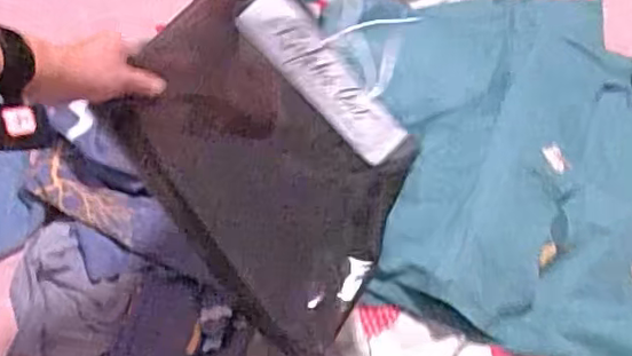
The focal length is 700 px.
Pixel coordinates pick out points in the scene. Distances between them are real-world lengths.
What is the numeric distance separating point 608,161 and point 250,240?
603 mm

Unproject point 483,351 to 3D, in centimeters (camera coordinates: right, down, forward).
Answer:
(20.6, 21.5, 89.7)

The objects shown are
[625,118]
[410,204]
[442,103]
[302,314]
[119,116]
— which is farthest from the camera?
[625,118]

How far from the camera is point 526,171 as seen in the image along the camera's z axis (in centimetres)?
101.5

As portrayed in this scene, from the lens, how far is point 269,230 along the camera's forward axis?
73.7cm

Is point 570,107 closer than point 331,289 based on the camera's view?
No

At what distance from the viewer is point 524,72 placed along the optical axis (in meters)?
1.13

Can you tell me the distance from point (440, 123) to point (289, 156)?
328 mm

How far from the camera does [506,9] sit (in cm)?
120.3

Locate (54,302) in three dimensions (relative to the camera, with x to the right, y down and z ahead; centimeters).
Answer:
(-32.5, 15.5, 85.4)

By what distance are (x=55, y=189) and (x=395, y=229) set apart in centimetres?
45.3

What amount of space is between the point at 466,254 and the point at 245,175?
0.33m

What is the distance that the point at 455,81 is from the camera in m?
1.07

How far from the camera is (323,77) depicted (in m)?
0.76

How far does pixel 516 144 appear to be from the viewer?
3.416 feet

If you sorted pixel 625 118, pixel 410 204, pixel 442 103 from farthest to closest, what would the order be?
pixel 625 118 > pixel 442 103 > pixel 410 204

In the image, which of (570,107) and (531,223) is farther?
(570,107)

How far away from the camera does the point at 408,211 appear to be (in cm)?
91.7

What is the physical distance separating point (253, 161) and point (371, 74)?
6.36 inches

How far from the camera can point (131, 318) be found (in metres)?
0.84

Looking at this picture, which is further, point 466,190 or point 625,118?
point 625,118

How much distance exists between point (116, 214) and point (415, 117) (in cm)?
42.7

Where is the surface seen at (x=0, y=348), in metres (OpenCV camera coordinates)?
(-0.384, 0.208, 0.837)
